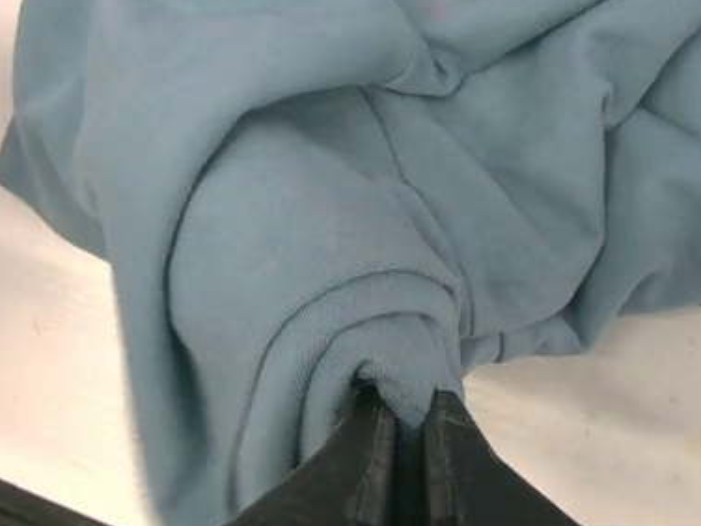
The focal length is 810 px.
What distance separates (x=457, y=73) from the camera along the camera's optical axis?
19.3cm

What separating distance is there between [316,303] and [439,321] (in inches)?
0.88

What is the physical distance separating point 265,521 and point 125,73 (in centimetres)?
12.4

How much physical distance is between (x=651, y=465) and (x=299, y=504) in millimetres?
171

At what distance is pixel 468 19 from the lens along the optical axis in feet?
0.612

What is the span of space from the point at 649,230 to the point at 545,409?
66 millimetres

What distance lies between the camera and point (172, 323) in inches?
5.81

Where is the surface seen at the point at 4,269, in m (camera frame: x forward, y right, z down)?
(0.265, -0.108, 0.002)

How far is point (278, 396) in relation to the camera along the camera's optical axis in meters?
0.139

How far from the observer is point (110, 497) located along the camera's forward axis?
268 mm

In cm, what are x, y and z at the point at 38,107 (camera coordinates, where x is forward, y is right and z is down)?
(21.1, -7.7, -3.9)

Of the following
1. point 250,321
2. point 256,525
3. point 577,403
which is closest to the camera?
point 256,525

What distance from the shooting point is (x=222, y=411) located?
0.477 feet

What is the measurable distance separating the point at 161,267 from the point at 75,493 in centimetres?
15.6

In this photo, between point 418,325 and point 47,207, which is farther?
point 47,207

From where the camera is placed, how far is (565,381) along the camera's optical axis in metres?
0.230

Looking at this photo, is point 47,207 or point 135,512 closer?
point 47,207

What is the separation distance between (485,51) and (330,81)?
0.129ft

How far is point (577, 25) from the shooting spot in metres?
0.186

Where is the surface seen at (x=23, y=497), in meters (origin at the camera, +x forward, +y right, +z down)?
(0.275, -0.108, 0.078)

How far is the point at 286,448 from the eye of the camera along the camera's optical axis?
14.1cm

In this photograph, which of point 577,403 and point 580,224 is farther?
point 577,403

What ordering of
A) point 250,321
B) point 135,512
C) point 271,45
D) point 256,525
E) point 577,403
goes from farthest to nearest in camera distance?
point 135,512
point 577,403
point 271,45
point 250,321
point 256,525
